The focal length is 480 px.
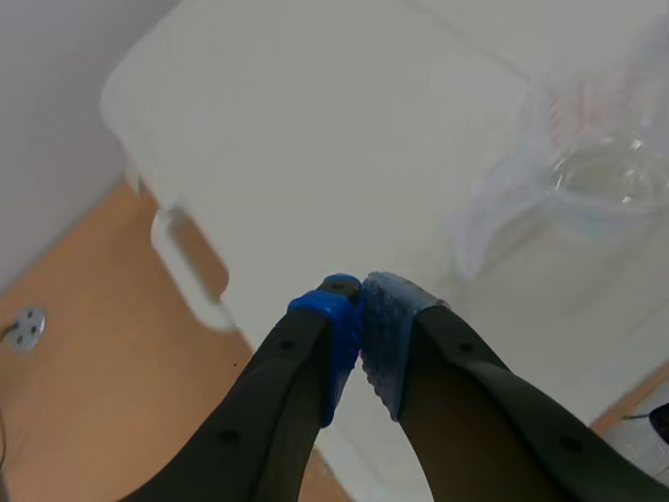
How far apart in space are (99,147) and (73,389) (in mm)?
362

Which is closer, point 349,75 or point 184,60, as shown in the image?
point 349,75

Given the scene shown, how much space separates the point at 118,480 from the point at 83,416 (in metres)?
0.109

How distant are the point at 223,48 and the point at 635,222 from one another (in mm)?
387

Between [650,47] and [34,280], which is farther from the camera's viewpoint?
[34,280]

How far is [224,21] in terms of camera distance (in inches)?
19.31

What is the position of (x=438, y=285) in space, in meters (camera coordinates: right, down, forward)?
(0.068, 0.023, 0.316)

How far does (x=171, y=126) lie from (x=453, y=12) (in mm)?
267

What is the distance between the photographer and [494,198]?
0.327 m

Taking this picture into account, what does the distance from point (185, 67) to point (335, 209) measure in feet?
0.803

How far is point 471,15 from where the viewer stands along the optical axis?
0.391 meters

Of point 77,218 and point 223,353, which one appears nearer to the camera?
point 223,353

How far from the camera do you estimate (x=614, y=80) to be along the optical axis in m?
0.329

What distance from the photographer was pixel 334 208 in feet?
1.198

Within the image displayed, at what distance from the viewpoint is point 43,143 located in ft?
2.202

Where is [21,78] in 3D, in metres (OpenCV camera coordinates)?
(-0.396, -0.218, 0.602)

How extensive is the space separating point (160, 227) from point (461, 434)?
0.389m

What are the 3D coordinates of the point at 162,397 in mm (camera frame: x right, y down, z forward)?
(-225, 190, 609)

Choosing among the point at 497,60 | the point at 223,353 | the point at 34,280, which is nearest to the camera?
the point at 497,60

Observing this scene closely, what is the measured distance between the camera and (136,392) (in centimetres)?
62.4

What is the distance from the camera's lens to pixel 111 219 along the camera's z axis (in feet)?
2.500

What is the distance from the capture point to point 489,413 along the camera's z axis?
0.074 meters

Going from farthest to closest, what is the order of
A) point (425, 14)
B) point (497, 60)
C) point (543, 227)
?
point (425, 14), point (497, 60), point (543, 227)
